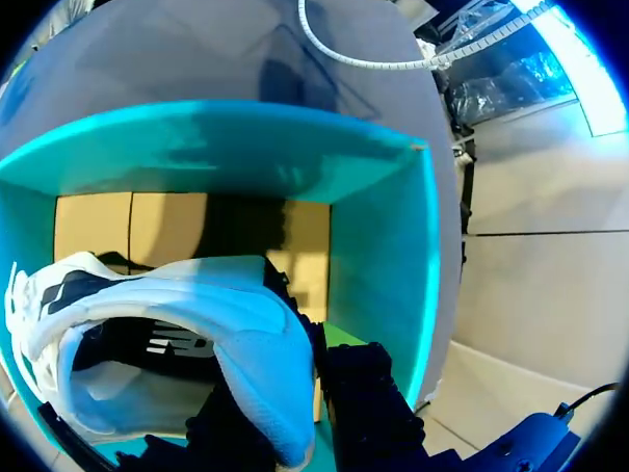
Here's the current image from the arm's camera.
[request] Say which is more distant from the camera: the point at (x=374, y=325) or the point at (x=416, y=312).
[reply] My answer is the point at (x=374, y=325).
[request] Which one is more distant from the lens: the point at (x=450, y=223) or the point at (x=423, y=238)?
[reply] The point at (x=450, y=223) lies farther out.
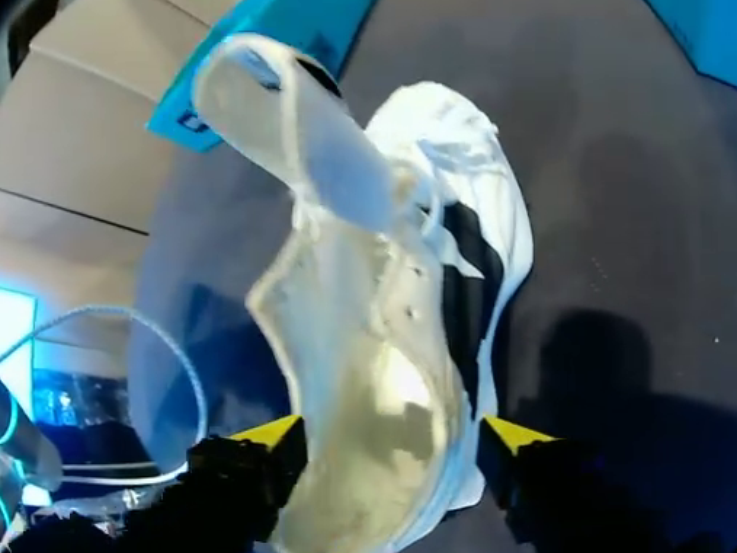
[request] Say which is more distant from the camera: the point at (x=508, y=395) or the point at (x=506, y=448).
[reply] My answer is the point at (x=508, y=395).
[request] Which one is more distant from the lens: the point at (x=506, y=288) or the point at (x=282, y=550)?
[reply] The point at (x=506, y=288) lies farther out.
